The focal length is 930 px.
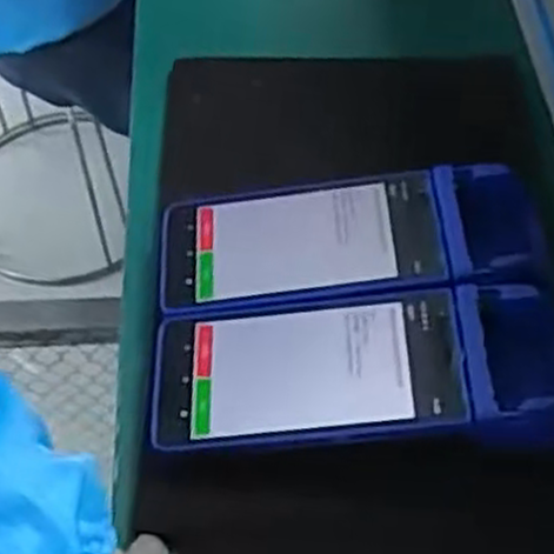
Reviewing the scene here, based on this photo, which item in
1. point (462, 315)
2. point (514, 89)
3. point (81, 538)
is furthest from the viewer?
point (514, 89)

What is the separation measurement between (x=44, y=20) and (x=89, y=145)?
0.578 meters

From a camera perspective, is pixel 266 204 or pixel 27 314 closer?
pixel 266 204

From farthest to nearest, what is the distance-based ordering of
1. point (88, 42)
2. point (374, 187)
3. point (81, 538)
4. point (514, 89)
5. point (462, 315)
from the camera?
point (88, 42) > point (514, 89) > point (374, 187) > point (462, 315) > point (81, 538)

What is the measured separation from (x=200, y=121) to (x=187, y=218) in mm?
139

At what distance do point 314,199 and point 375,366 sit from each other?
11.2cm

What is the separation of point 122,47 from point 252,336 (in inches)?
24.88

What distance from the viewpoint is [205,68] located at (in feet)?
2.204

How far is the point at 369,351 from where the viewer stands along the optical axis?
1.677ft

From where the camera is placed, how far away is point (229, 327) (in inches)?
20.61

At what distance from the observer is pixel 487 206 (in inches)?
21.65

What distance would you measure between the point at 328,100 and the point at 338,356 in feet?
0.800

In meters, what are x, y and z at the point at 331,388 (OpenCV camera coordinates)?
(0.030, 0.060, 0.513)

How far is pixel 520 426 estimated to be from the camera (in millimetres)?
469

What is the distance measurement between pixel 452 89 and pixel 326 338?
247 mm

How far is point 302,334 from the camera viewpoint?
51.8cm

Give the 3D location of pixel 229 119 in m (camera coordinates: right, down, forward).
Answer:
(-0.035, -0.116, 0.686)

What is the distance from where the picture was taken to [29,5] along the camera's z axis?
3.241 feet

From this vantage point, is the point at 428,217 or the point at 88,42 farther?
the point at 88,42

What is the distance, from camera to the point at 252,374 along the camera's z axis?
519 millimetres

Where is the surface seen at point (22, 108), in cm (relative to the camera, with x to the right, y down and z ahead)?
(-43.0, -28.6, 159.4)

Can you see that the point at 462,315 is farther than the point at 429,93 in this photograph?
No

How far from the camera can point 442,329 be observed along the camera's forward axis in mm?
503
